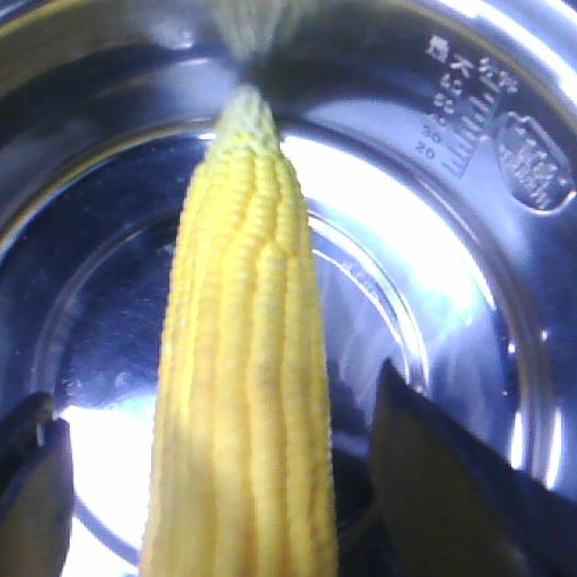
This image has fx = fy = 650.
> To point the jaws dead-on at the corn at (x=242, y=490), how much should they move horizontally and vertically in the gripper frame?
0.5 cm right and 2.2 cm down.
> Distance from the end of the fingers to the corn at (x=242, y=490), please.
2.5 cm.
